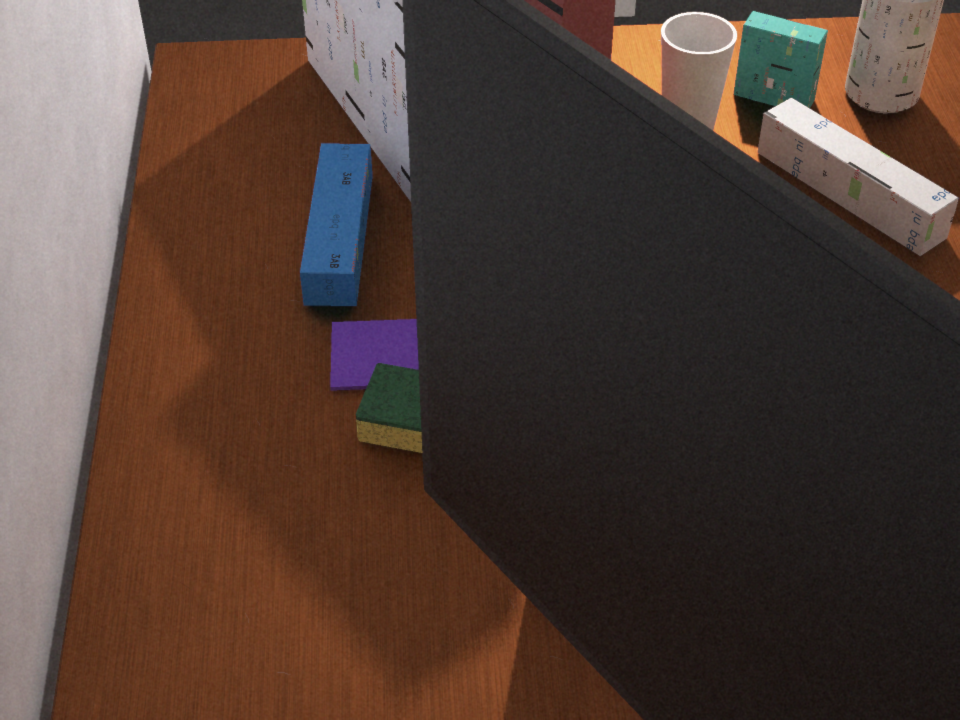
(1) Quick one: depth of the cup at x=696, y=70? Round it.
Solution: 131 cm
(2) is the camera less than 300 cm away from the tile at x=370, y=350
(yes/no)
Solution: yes
(3) Hey, which is nearer the camera, the spot at pixel x=284, y=503 or the box at x=857, y=176?
Solution: the spot at pixel x=284, y=503
(4) Between the spot at pixel x=933, y=285 and the spot at pixel x=745, y=61, which is nearer the lens?
Solution: the spot at pixel x=933, y=285
(5) Judging by depth only, is the spot at pixel x=486, y=551 nearer to the viewer than the spot at pixel x=193, y=374? (yes/no)
Solution: yes
(6) Depth to the spot at pixel x=634, y=385, please. Round it.
Solution: 65 cm
(7) Give the 3D distance separating the cup at x=696, y=70 and the box at x=857, y=176. Round it.
Solution: 17 cm
(8) What distance separates the spot at pixel x=633, y=557 from the camera? Round it.
Solution: 73 cm
